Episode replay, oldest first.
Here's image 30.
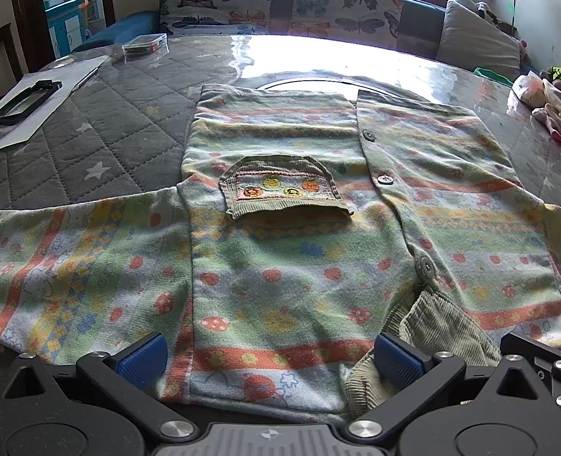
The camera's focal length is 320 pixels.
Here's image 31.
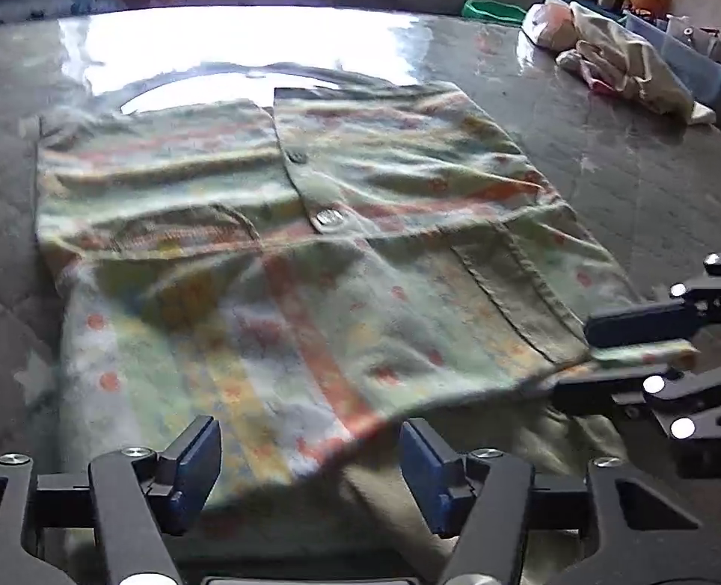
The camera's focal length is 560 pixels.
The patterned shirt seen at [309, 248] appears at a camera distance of 25.6cm.
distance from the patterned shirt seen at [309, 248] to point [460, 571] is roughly 20.3cm
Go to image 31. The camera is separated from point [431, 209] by 33.7cm.
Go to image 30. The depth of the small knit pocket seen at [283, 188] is 22.9cm.
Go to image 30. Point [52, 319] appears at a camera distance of 14.7cm.
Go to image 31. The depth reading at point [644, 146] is 49.3cm.
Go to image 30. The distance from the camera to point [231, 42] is 50.0cm.
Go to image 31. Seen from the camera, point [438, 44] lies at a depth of 59.6cm.
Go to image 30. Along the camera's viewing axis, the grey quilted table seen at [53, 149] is 26.9cm out.
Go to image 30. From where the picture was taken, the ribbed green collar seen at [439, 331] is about 15.0cm away.
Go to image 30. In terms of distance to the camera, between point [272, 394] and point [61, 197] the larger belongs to point [61, 197].
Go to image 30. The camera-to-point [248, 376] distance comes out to 13.3cm.
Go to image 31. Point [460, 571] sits 6.4cm from the camera.
